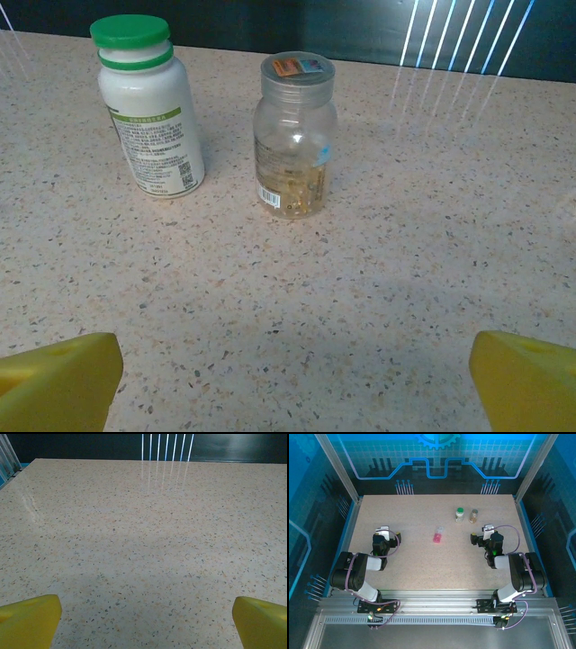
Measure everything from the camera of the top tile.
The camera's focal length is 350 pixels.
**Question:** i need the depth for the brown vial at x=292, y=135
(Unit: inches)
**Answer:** 8 inches

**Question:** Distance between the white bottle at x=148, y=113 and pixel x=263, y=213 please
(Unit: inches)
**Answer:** 4 inches

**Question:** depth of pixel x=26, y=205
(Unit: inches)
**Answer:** 10 inches

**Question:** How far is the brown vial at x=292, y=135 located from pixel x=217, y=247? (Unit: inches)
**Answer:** 3 inches

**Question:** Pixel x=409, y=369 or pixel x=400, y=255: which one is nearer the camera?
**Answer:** pixel x=409, y=369

